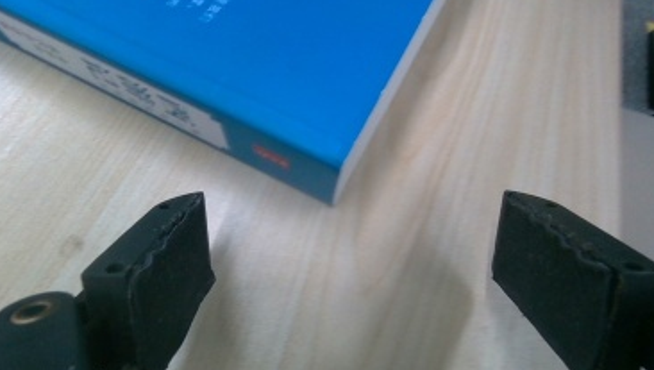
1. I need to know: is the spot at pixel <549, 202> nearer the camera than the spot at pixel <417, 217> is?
yes
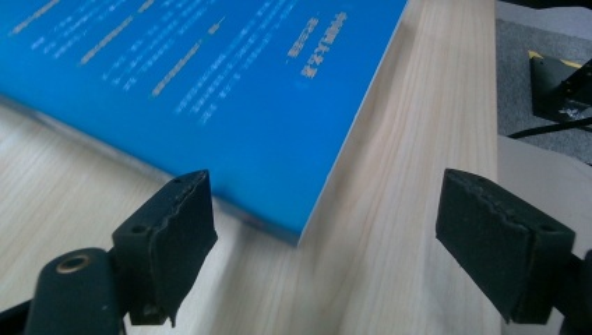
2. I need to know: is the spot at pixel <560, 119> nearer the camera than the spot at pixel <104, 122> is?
no
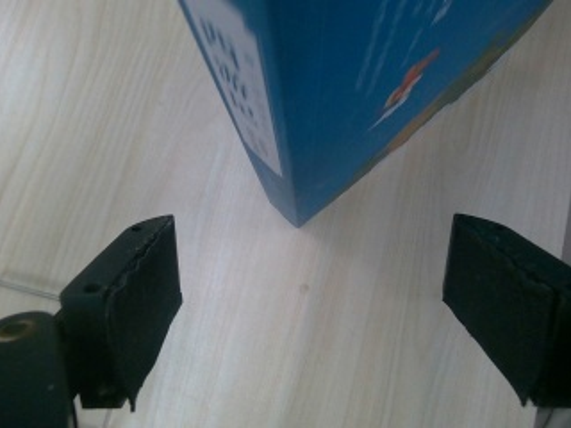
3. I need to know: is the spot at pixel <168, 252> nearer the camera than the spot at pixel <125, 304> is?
no
